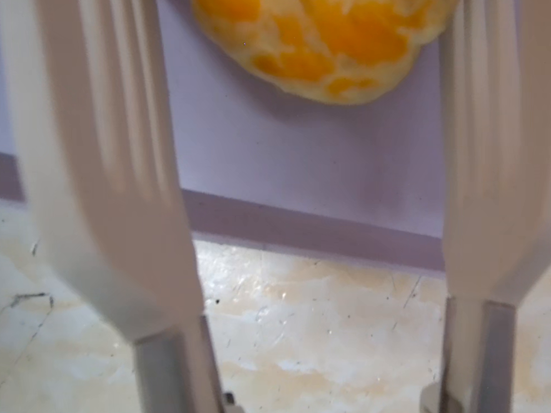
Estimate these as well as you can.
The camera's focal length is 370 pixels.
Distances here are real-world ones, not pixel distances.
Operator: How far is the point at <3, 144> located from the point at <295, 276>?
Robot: 9.5cm
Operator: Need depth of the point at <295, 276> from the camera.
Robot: 14.2cm
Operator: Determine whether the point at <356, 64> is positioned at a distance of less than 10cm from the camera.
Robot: yes
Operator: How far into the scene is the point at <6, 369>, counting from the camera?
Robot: 15.1cm
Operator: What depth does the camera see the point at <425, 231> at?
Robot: 13.4cm
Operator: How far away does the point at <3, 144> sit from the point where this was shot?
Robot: 12.2cm
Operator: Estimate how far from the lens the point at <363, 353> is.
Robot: 15.6cm
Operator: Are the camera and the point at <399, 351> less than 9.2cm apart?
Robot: no
